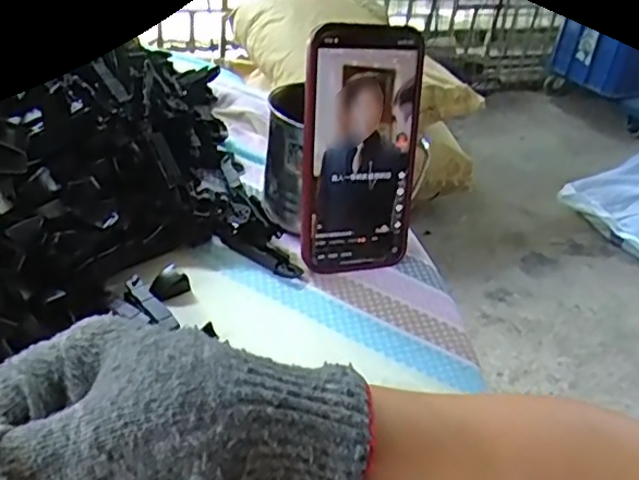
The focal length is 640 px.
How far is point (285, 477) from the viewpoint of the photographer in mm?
206

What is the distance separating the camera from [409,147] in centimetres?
43.1

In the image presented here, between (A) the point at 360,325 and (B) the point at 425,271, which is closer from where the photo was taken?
(A) the point at 360,325

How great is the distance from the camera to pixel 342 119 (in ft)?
1.354

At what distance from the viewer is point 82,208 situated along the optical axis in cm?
37.5

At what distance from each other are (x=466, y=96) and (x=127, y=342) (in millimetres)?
1670

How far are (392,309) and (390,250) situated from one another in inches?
2.02

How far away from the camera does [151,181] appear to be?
43.6 cm

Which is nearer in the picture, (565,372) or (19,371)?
(19,371)

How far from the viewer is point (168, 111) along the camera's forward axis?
478mm

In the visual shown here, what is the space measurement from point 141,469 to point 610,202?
2190 mm

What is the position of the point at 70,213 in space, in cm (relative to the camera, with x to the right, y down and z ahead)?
(-14.3, -1.5, 36.9)

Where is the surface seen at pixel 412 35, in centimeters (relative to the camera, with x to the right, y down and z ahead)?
(5.9, -13.0, 40.9)

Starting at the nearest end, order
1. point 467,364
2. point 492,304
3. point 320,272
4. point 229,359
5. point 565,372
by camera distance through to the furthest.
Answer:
point 229,359
point 467,364
point 320,272
point 565,372
point 492,304

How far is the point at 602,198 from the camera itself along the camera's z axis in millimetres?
2144

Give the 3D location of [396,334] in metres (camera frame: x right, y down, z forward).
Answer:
(0.048, 0.058, 0.396)

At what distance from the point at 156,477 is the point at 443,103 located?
170.4 cm

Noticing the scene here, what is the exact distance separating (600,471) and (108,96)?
1.257 feet

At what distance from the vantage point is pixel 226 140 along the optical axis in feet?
1.905

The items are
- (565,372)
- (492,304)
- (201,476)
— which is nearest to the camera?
(201,476)

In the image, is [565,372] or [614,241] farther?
[614,241]

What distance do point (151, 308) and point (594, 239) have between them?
6.472 feet

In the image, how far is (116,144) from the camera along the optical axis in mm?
436
